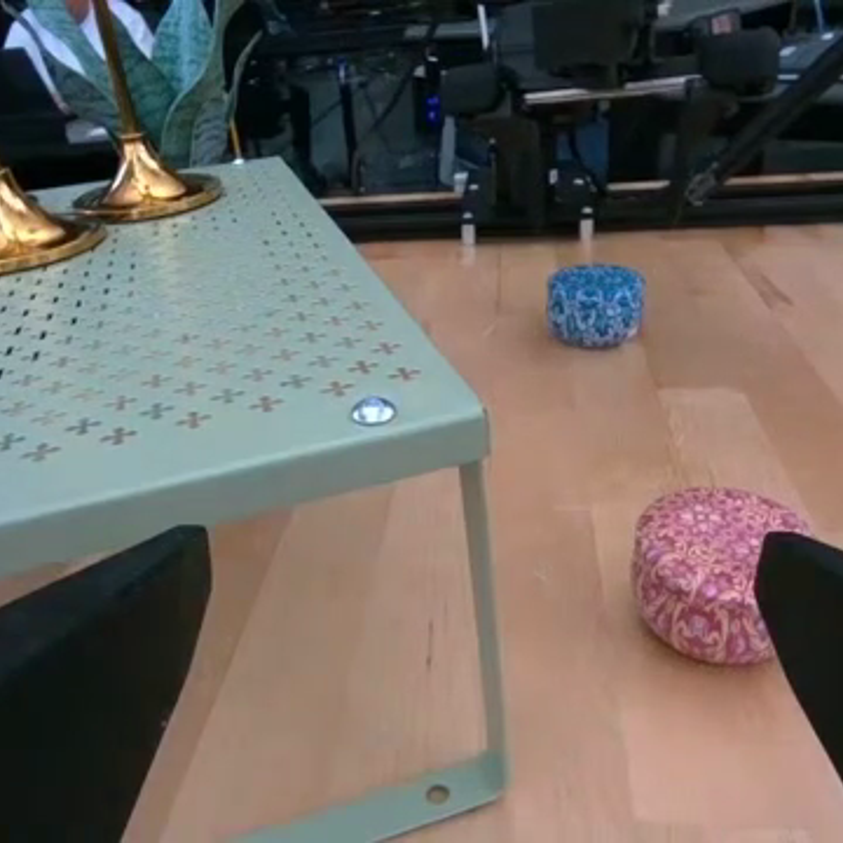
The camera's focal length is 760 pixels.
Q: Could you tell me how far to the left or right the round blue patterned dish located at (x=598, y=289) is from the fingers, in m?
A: 0.110 m right.
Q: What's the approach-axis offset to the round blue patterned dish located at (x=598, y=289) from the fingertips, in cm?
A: 39.3 cm.
